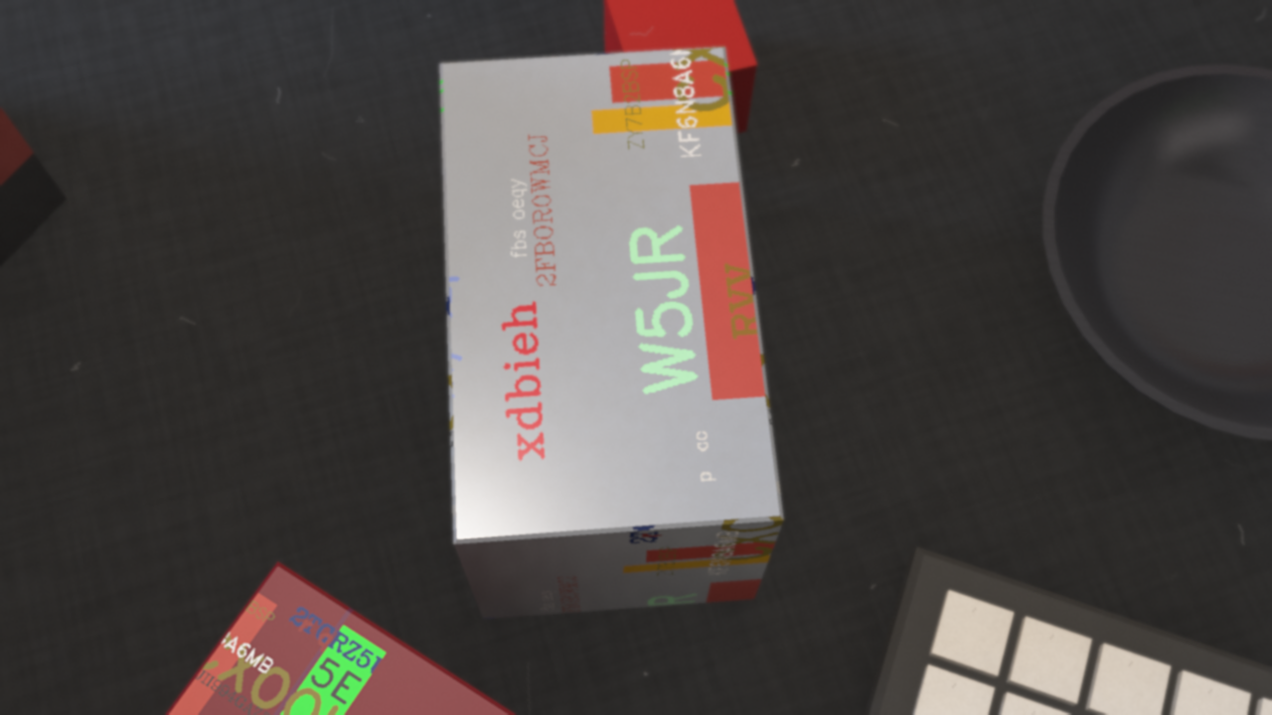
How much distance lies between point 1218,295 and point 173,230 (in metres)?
0.29

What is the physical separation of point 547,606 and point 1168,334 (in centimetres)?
18.2

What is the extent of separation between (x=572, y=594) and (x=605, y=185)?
0.318 feet

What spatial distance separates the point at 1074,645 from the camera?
33.7 centimetres

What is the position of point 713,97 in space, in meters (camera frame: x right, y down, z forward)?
(0.018, -0.061, 0.332)

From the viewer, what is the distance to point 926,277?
394mm

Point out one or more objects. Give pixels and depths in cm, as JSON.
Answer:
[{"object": "box", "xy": [603, 336], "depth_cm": 30.8}]

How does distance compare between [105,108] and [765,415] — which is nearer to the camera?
[765,415]

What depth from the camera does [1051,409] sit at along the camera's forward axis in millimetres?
379

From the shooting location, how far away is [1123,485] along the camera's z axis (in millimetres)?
371

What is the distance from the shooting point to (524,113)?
1.083 ft

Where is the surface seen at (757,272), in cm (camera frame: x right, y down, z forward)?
(3.4, -2.4, 39.4)

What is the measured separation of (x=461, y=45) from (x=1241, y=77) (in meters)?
0.22

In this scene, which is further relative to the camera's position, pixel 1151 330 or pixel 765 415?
pixel 1151 330

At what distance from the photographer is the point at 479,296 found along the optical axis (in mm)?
312

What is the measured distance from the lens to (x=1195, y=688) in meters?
0.33

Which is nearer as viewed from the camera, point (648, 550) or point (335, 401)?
point (648, 550)

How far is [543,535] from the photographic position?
0.29m
